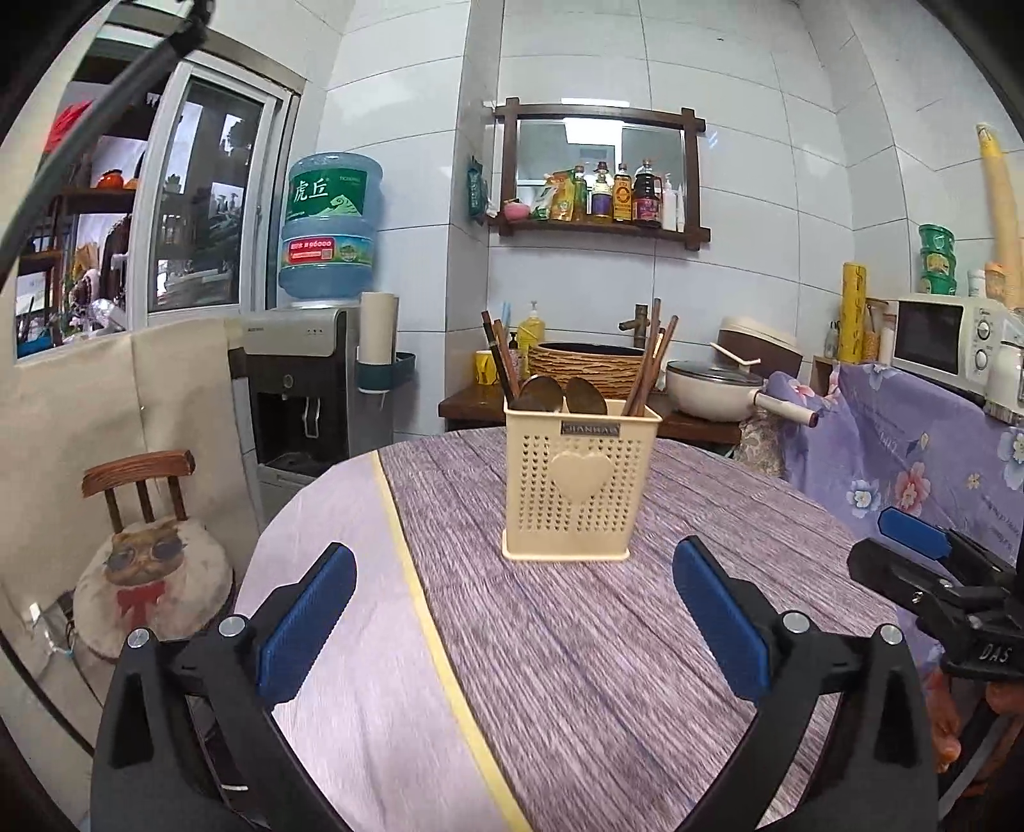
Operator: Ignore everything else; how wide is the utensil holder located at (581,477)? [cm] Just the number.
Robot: 13.1
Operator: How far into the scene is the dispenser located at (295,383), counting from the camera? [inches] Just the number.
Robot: 32.8
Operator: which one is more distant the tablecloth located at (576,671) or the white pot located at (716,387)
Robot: white pot
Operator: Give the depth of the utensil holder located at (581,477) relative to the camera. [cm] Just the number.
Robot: 35.2
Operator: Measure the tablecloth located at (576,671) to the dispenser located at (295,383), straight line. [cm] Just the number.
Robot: 86.6
